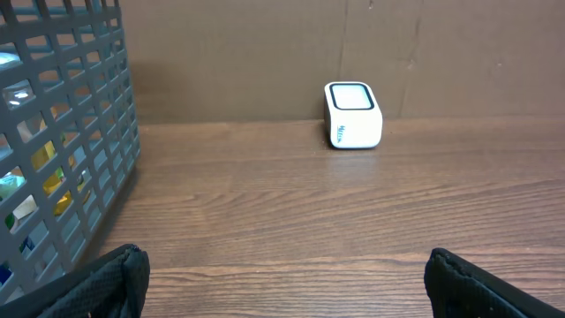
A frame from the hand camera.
On the horizontal axis of the image, the basket @ [89, 80] is positioned relative to the gripper on the left.
In the photo, the white scanner appears, relative to the basket @ [89, 80], more to the right.
Pushing the basket @ [89, 80] to the white scanner moves it, in depth from the camera, farther
